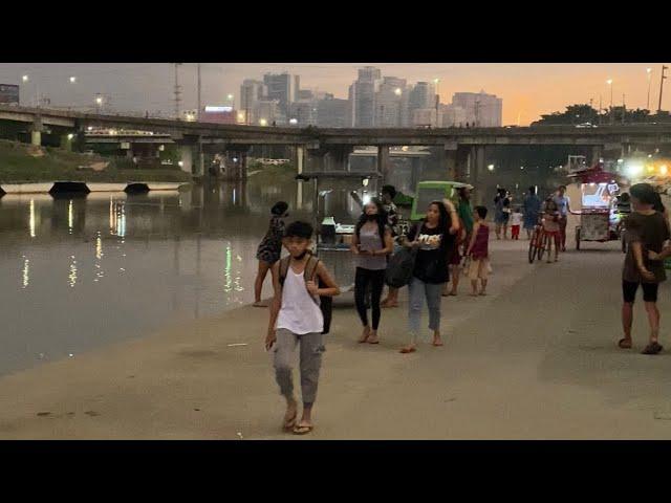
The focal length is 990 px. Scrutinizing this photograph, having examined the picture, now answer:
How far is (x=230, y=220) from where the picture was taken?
45000 millimetres

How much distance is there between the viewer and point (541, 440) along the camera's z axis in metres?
6.72

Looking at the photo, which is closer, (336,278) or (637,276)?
(637,276)

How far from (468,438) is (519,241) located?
2106 centimetres

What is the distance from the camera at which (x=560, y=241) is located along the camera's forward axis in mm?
21734

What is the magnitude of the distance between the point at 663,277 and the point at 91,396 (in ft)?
18.5

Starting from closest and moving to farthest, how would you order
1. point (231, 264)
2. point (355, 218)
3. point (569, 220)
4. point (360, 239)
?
1. point (360, 239)
2. point (355, 218)
3. point (231, 264)
4. point (569, 220)

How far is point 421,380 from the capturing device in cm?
905

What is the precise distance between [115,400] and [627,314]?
5.31m

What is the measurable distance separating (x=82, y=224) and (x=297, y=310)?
112ft

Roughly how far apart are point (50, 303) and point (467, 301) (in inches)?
282

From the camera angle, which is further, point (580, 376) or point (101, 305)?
point (101, 305)

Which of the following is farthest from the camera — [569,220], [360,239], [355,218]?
[569,220]

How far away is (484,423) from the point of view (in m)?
7.34

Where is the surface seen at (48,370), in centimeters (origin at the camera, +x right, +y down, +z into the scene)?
(-295, 123, 1022)

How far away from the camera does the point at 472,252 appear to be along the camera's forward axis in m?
15.2

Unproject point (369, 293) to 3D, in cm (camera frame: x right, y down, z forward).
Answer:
(44, 54, 1267)

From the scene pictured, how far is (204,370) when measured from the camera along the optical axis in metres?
9.75

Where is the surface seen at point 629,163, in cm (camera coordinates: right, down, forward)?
(1902, -566, 6419)

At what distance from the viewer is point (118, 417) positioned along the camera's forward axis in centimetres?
772

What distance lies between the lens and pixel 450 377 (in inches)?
361

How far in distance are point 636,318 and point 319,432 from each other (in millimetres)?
6798

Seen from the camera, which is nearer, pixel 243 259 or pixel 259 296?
pixel 259 296
